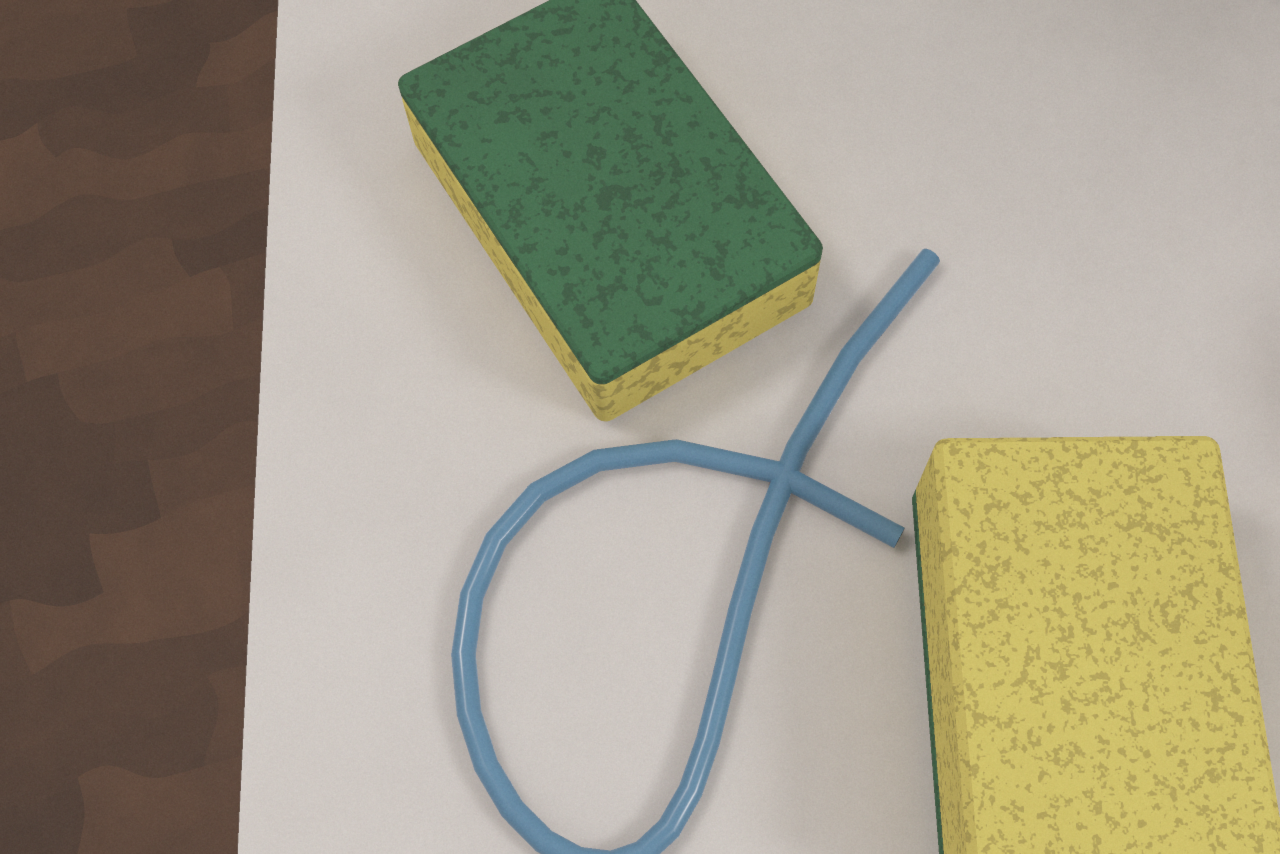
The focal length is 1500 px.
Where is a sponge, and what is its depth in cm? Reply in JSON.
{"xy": [611, 196], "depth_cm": 40.3}
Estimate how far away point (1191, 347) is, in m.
0.417
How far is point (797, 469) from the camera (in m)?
0.400
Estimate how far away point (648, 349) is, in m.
0.385
